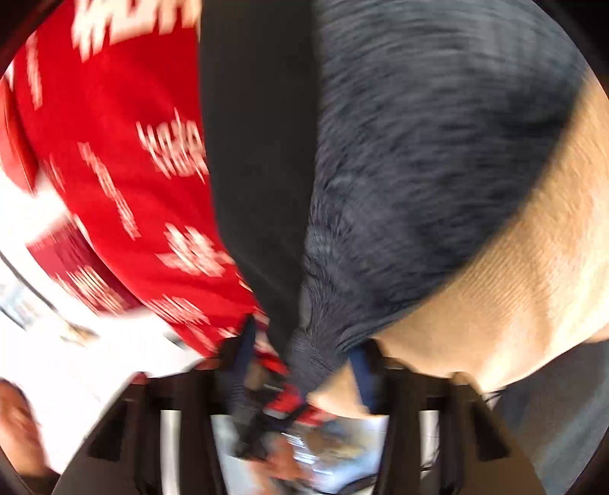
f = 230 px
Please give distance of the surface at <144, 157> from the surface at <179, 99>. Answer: 6.4 in
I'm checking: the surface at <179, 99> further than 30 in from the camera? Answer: No
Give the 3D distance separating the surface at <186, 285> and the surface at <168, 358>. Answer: 50.4 in
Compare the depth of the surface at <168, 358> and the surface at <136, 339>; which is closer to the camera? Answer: The surface at <136, 339>
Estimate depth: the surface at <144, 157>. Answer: 15.3 in
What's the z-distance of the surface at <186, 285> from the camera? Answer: 29.1 in
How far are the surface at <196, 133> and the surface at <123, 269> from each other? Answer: 22.8 in
